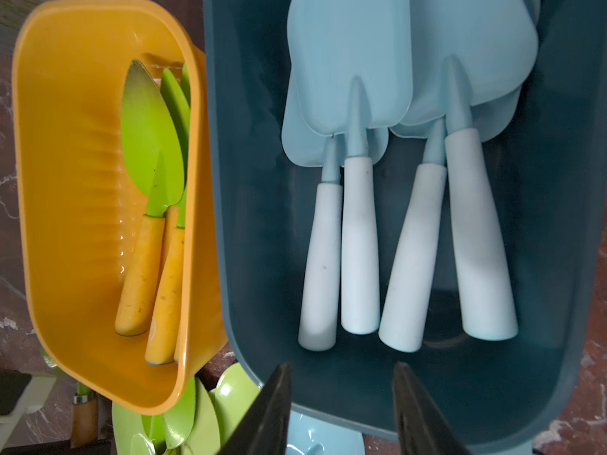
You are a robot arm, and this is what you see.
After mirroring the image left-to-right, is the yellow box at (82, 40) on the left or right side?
Right
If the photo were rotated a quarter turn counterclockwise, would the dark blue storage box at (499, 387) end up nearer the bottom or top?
Top
